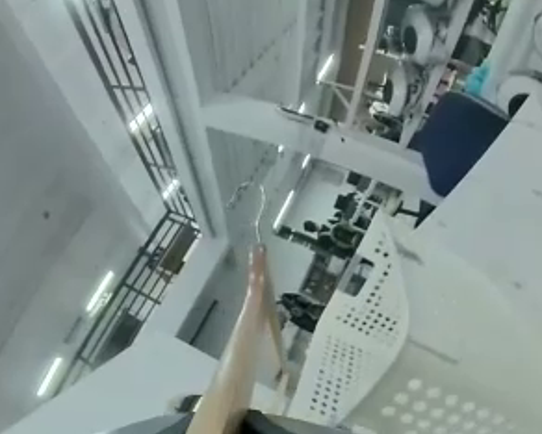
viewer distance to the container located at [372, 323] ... 0.489 metres
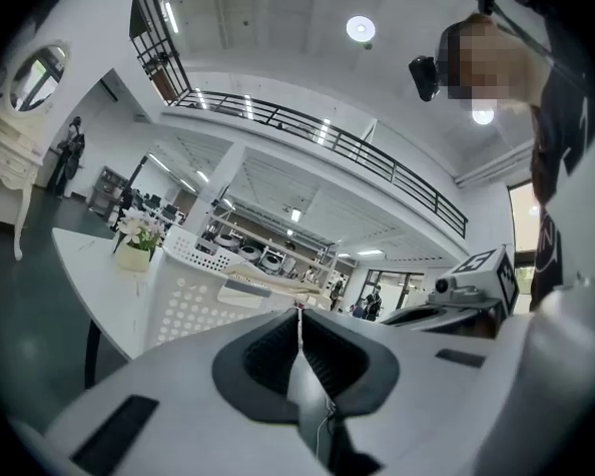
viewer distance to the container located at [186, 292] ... 0.159 metres
